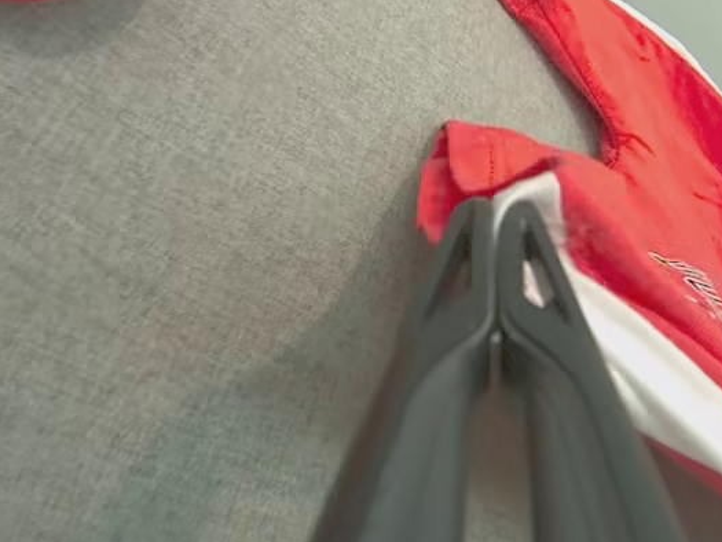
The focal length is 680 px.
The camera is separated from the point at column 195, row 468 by 0.15 metres.
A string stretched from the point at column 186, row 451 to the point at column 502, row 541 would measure 0.09 metres.
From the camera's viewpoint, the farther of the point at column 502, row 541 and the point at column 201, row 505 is the point at column 502, row 541.
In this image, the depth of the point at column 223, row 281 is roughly 0.16 metres.
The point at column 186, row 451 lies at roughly 0.15 metres from the camera.
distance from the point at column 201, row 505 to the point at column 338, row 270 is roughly 0.06 metres
